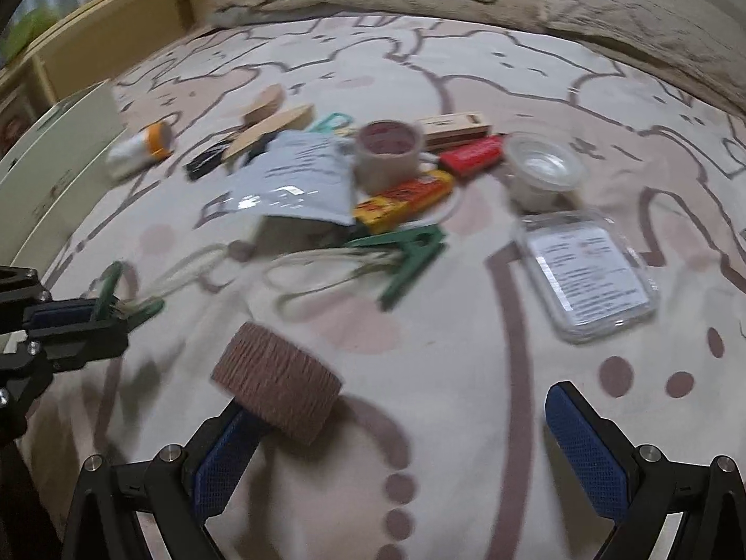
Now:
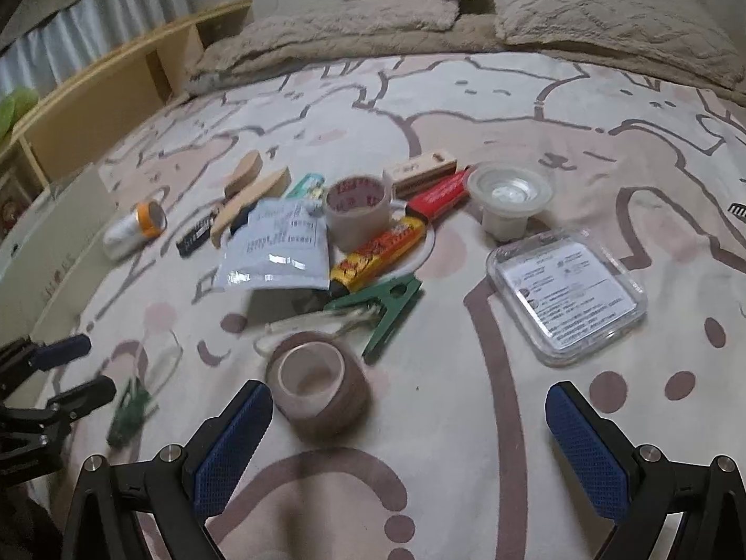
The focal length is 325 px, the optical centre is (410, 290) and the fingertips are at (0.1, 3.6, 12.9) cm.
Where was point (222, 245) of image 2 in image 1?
[236, 171]
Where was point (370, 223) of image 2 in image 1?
[396, 170]
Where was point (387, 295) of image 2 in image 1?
[410, 242]
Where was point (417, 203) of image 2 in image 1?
[449, 158]
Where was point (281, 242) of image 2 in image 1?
[304, 173]
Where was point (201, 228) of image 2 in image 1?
[213, 152]
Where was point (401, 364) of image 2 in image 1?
[416, 315]
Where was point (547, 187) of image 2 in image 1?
[581, 168]
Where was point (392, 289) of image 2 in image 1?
[416, 237]
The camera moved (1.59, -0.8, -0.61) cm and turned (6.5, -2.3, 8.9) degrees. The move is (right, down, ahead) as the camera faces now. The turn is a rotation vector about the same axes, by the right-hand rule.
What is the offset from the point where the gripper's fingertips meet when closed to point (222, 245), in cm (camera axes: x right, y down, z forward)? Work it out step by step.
Match in image 1: (236, 171)
Lens distortion: too large to triangulate
Depth by eye ≈ 21.2 cm
Right of the camera ≈ -14.0 cm
Down from the camera ≈ -3.4 cm
From the fingertips = (right, down, depth) − fingertips = (-14.0, -3.4, 21.2) − (0.1, 3.6, 12.9) = (-14.1, -7.0, 8.3) cm
Between the fingers? no
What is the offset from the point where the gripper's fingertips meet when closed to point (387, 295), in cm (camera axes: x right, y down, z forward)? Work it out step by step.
Match in image 1: (410, 242)
Lens distortion: small
Corrected for the turn = (410, 242) rotated by (-6.5, 2.3, -8.9) degrees = (418, 279)
Parallax in x = 418 − 387 = 31 px
Pixels from centre = 418 − 410 = 8 px
Depth = (focal length × move right − pixels from centre × move ahead) / parallax = (325 × 1.59 − 8 × (-0.61)) / 31 = (516.75 − (-4.88)) / 31 = 521.63 / 31 = 16.8 cm
Right of the camera = (x − centre x) × depth / focal length = (387 − 410) × 16.8 / 325 = -1.2 cm
Down from the camera = (y − centre y) × depth / focal length = (295 − 290) × 16.8 / 325 = 0.3 cm
From the fingertips = (right, down, depth) − fingertips = (-1.2, 0.3, 16.8) − (0.1, 3.6, 12.9) = (-1.3, -3.3, 3.9) cm
Between the fingers? no
